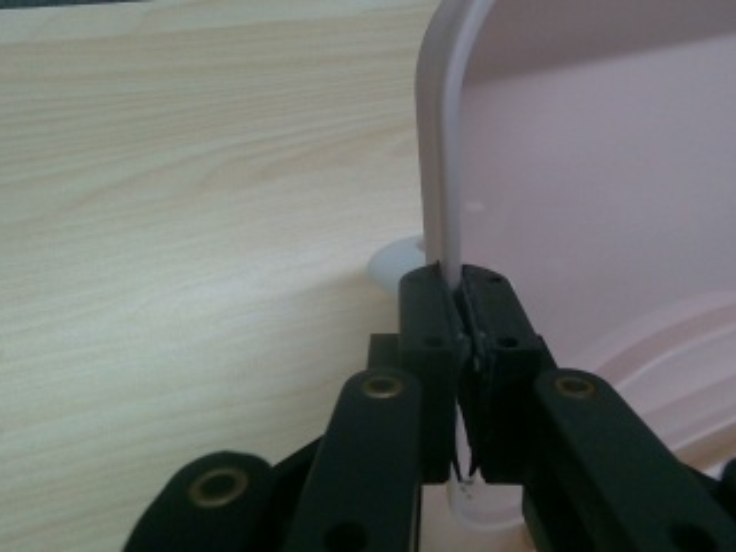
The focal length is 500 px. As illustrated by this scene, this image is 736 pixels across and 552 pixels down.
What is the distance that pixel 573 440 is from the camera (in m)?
0.06

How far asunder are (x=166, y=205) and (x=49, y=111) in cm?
7.8

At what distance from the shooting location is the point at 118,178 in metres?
0.28

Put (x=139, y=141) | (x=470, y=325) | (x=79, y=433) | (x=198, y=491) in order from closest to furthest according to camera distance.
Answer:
(x=198, y=491)
(x=470, y=325)
(x=79, y=433)
(x=139, y=141)

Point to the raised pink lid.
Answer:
(652, 173)

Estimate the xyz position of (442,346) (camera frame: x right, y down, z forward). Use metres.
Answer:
(0.012, 0.011, 0.080)

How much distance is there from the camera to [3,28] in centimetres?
27.7

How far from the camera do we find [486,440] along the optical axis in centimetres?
8.1

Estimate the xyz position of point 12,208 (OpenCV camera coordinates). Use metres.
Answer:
(-0.181, -0.035, 0.267)

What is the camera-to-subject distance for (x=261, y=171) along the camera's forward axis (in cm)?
29.0

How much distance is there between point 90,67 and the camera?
0.28 metres

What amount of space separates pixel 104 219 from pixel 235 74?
109 mm

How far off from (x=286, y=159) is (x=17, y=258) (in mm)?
146

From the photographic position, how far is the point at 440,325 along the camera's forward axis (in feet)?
0.28

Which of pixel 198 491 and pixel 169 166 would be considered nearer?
pixel 198 491

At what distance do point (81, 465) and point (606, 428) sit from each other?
0.27 metres

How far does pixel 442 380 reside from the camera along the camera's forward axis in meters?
0.08

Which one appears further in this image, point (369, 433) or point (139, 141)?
point (139, 141)
